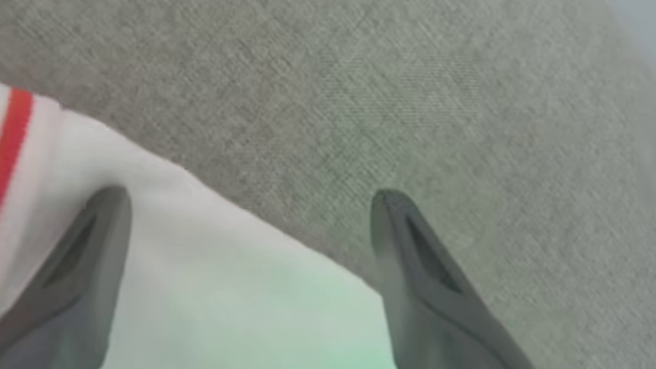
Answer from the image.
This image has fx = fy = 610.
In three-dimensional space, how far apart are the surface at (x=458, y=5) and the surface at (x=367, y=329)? 8.2 cm
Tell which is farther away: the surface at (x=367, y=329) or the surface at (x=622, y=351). the surface at (x=622, y=351)
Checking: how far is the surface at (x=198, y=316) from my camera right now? 12.1 cm
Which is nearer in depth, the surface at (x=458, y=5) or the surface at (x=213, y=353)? the surface at (x=213, y=353)
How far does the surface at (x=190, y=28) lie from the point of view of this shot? 11.9 cm
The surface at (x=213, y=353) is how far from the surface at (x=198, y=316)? 0.9 cm
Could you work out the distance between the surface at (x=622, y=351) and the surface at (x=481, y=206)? 6.3 cm
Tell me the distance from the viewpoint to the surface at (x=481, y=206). 15.6 cm
